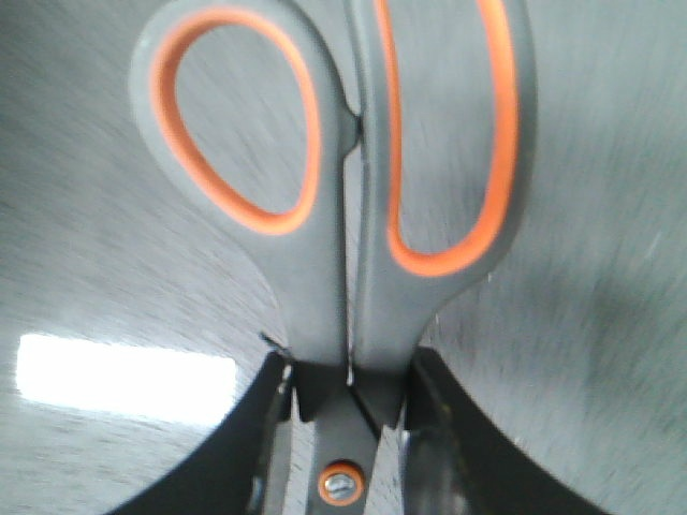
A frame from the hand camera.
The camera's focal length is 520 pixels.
Not the pixel distance, the real one: how far is the spot at (x=120, y=253) from the spot at (x=294, y=300), in cm? No need to be exact.
19 centimeters.
the depth at the spot at (x=476, y=412), in cm? No need to be exact.
9 centimeters.
Estimate the camera's range to the spot at (x=420, y=128). I need it in cm. No need to be exact.
27 centimeters.
I want to know how far the spot at (x=608, y=90) is from the camera. I need it in cm. No need to be exact.
28 centimeters.
Is the spot at (x=120, y=253) less than 40 centimeters out from the lens? Write 1 for yes and 0 for no.
1
Less than 20 centimeters between the lens and the spot at (x=294, y=300)? Write 1 for yes and 0 for no.
1
Looking at this photo, what's the depth of the spot at (x=476, y=303), in cm? No need to be exact.
27 centimeters.
